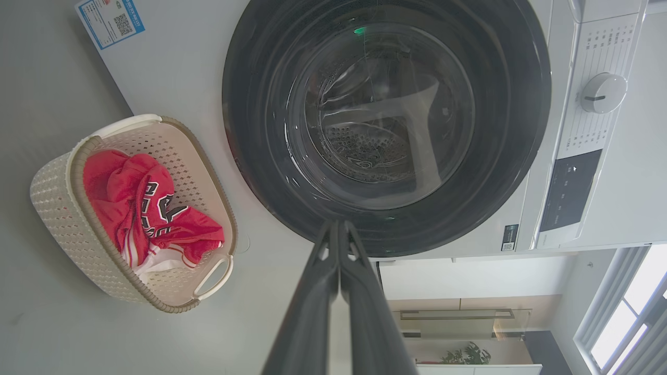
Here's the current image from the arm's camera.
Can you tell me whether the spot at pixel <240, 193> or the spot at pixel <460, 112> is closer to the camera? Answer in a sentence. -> Weighing the spot at pixel <240, 193> against the spot at pixel <460, 112> for camera distance, the nearer is the spot at pixel <460, 112>.
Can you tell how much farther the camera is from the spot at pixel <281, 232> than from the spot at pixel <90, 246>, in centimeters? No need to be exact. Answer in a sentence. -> How much farther the spot at pixel <281, 232> is than the spot at pixel <90, 246> from the camera: 26 centimeters.
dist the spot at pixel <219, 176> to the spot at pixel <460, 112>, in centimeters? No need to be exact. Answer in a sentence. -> Measured in 3D, the distance from the spot at pixel <219, 176> to the spot at pixel <460, 112> is 41 centimeters.
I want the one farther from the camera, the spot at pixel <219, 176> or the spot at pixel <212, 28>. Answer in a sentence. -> Checking the spot at pixel <219, 176> against the spot at pixel <212, 28>, the farther from the camera turns out to be the spot at pixel <219, 176>.
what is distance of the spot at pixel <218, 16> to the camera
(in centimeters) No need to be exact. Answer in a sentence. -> The spot at pixel <218, 16> appears at a camera distance of 33 centimeters.
